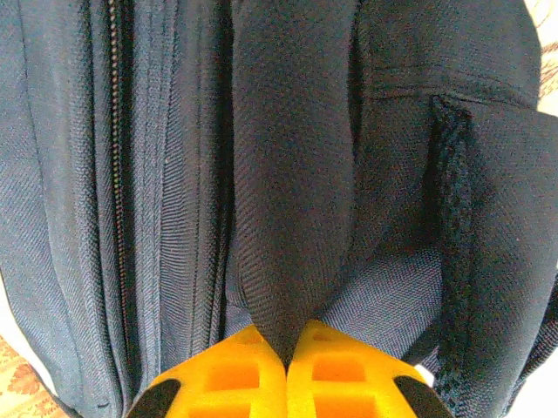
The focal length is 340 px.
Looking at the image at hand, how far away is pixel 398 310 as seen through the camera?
10.7 cm

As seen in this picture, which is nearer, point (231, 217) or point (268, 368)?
point (268, 368)

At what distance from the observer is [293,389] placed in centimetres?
6.0

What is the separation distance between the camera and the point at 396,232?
10.2 cm

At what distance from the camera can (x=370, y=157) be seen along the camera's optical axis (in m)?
0.09

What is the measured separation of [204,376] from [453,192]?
75 mm

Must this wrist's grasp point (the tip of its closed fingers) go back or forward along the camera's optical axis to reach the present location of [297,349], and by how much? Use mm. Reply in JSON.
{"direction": "back", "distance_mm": 20}

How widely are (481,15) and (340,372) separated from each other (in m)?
0.10

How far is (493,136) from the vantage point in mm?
88

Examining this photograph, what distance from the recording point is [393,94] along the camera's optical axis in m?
0.09

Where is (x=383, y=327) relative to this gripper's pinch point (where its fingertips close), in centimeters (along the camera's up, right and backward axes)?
(-0.3, 3.1, -1.6)

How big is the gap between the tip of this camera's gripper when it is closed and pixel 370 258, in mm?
35

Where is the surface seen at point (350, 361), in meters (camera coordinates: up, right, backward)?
(-0.032, 0.014, -0.071)

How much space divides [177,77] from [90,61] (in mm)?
24

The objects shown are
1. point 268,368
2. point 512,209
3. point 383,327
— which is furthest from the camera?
point 383,327

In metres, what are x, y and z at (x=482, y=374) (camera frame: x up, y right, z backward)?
(-0.046, 0.055, -0.093)

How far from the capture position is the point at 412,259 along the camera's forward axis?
10.3cm

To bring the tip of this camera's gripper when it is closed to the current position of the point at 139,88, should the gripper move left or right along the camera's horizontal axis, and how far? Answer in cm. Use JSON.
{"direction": "left", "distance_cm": 4.0}

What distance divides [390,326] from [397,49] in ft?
0.27

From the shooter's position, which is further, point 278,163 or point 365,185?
point 365,185

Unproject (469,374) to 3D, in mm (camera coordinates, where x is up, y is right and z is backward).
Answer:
(-47, 53, -95)

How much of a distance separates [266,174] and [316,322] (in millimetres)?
41

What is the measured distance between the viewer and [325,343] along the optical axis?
7.6cm

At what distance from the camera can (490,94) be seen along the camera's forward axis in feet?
0.30

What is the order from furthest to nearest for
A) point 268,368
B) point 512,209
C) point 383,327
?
point 383,327 → point 512,209 → point 268,368

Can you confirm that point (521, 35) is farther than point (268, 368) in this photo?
Yes
